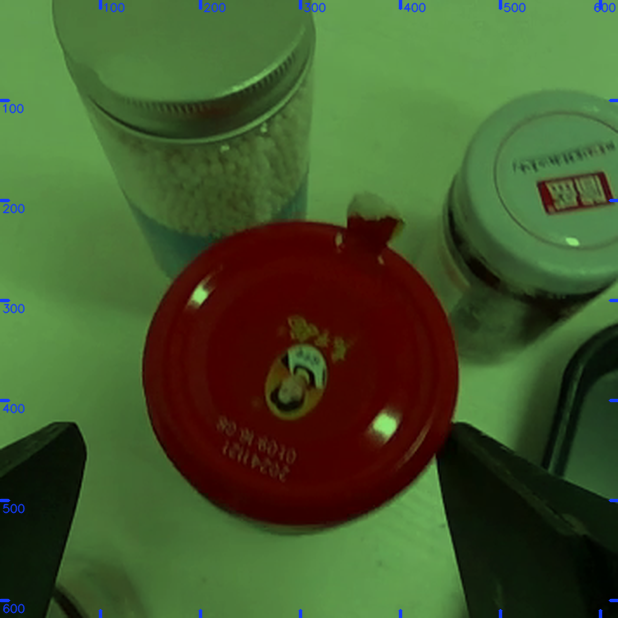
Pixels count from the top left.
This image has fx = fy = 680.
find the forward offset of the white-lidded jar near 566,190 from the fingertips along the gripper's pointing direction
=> about 0.079 metres
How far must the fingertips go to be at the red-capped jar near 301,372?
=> about 0.023 metres
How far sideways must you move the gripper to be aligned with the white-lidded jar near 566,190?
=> 0.087 metres to the right
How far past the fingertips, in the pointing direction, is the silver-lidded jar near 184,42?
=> about 0.058 metres
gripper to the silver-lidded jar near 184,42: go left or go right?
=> left
